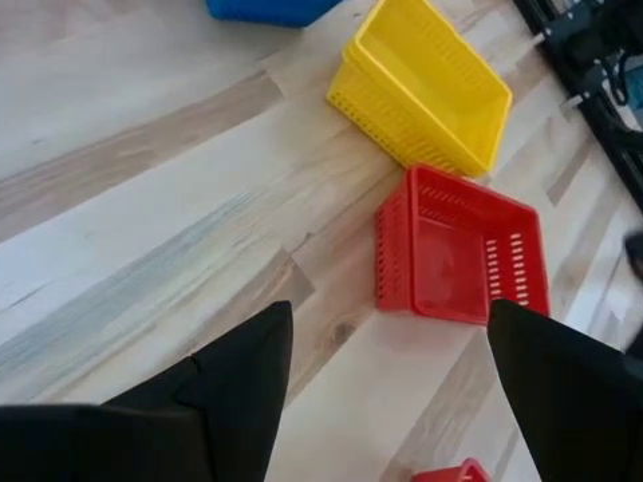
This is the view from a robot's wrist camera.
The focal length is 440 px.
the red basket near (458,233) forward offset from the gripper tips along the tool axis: 0.297 metres.
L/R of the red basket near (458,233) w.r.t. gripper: Right.
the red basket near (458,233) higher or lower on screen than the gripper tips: Higher.
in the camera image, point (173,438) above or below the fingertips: Below.
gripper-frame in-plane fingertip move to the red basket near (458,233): Right 0.092 metres, down 0.075 metres.
